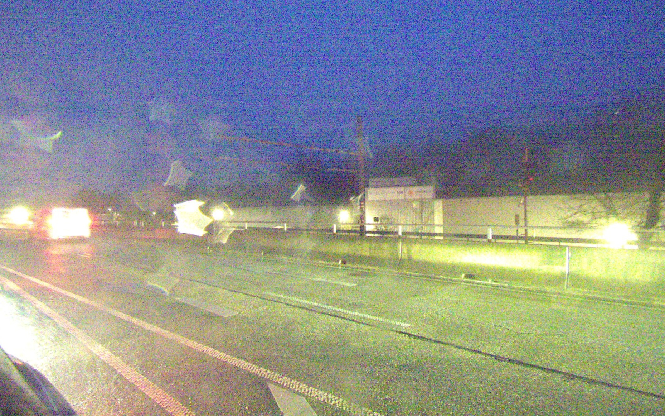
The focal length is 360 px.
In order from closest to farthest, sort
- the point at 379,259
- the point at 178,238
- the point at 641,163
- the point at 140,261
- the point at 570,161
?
the point at 379,259
the point at 140,261
the point at 178,238
the point at 641,163
the point at 570,161

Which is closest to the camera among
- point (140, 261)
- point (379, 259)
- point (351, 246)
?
point (379, 259)

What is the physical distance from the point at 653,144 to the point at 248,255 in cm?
2549

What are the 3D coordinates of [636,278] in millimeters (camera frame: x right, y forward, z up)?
(5031, 6024, -1142)

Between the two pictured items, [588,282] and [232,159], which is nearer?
[588,282]

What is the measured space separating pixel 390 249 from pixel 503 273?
2706mm

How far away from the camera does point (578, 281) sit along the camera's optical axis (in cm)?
654

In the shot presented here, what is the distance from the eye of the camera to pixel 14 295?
6.65 m

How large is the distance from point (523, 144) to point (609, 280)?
887 cm

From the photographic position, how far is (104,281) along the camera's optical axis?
806cm

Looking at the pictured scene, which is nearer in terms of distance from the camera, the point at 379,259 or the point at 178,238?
the point at 379,259

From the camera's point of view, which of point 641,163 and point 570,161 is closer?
point 641,163

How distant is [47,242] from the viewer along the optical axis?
18091 mm

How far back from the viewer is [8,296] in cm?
667

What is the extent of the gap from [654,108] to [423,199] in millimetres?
28054

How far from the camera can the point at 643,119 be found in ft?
82.7

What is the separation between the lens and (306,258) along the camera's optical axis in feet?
35.8

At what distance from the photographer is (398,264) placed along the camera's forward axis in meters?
8.89

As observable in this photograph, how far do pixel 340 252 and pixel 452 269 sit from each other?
330cm

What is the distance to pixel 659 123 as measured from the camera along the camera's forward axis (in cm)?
2341

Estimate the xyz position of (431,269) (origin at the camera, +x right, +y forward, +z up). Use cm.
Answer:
(227, 823, -137)

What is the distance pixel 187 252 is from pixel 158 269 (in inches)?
183

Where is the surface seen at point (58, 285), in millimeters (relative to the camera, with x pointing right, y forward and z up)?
(-5945, 7612, -1621)
